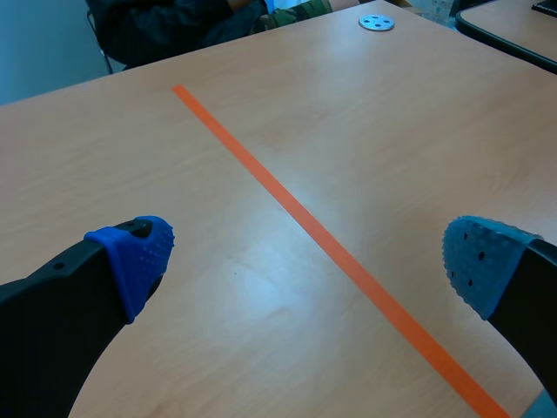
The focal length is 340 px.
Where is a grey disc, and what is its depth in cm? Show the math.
Position in the image: (374, 22)
Endpoints: (359, 23), (393, 23)
Apparent span = 393 - 359 = 34 px
Real span: about 7.0 cm
Distance from the camera = focal length * real span / apparent span = 340 * 7.0 / 34 = 70.0 cm
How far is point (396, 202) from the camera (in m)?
0.398
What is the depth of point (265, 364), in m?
0.284
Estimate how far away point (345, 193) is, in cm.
40.4
